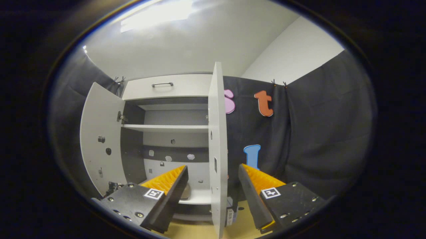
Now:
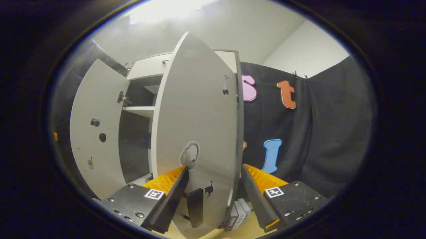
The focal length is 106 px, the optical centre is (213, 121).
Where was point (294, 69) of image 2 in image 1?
[272, 78]
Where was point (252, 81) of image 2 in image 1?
[231, 95]
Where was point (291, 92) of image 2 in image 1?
[268, 101]
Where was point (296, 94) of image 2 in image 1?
[273, 102]
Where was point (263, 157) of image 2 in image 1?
[244, 161]
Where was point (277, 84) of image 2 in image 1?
[254, 95]
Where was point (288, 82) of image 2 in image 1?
[266, 92]
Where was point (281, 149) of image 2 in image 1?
[260, 153]
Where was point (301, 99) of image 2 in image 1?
[278, 106]
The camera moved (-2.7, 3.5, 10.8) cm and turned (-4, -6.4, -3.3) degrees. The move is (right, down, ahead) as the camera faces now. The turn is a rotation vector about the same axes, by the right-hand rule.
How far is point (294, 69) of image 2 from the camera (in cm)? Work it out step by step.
Same point in image 1: (272, 78)
Lens distortion: too large to triangulate
Estimated depth ≈ 85.7 cm
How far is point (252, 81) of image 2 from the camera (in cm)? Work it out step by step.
Same point in image 1: (231, 95)
Lens distortion: too large to triangulate
Estimated depth ≈ 65.7 cm
